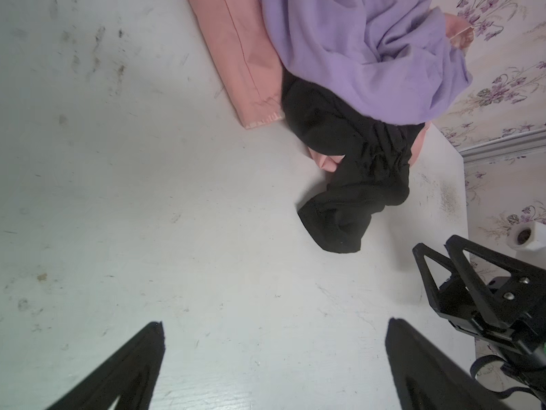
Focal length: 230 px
Q: In this wrist photo, which way must the black cloth near x=369, y=185 be shifted sideways to sit at the horizontal centre?
A: Left
Q: Are the robot's fingers to the right of the lavender cloth near x=371, y=49?
A: No
Q: Which sideways direction, as seen in the image, moves the gripper away from the salmon-pink cloth near x=246, y=60?
A: Right
Q: Compared to the salmon-pink cloth near x=246, y=60, is the black cloth near x=369, y=185 down or up on screen?
A: Down
Q: As seen in the frame, should the black cloth near x=369, y=185 be carried up or down to reach the lavender cloth near x=371, y=49?
A: Up
